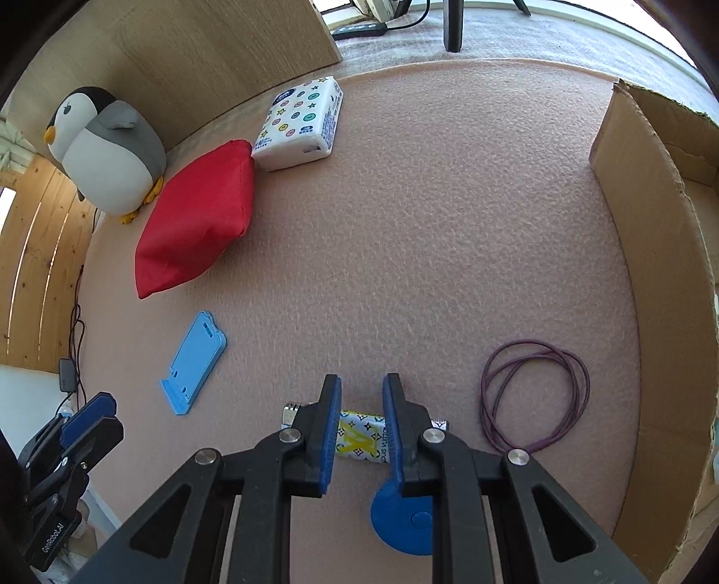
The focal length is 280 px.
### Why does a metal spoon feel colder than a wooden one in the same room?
Metal conducts heat away from your hand faster than wood does.

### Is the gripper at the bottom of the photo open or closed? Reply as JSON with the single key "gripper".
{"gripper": "open"}

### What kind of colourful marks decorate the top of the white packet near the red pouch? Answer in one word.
Dots

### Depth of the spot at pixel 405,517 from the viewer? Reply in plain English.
The spot at pixel 405,517 sits 0.093 metres from the camera.

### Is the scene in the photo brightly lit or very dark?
Brightly lit

